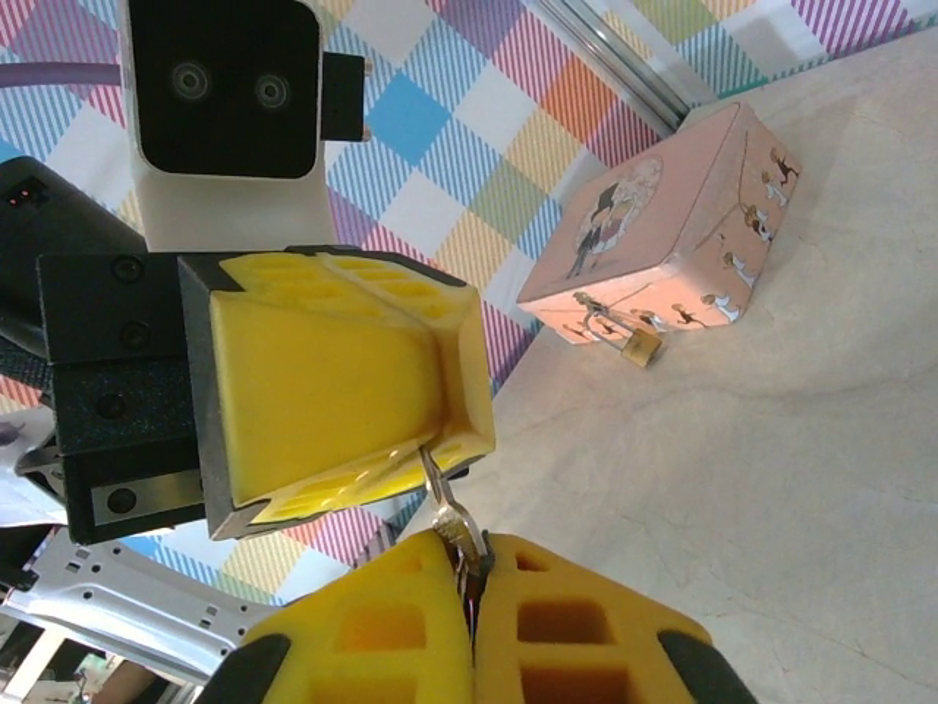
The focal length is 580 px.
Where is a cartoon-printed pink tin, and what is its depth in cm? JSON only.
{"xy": [674, 220], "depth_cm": 46.0}
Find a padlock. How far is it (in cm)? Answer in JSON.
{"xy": [641, 349], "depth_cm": 52.4}
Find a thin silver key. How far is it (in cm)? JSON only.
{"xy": [452, 514], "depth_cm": 8.5}
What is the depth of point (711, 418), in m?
0.430
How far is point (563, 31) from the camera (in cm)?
78.1
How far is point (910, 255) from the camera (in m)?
0.366
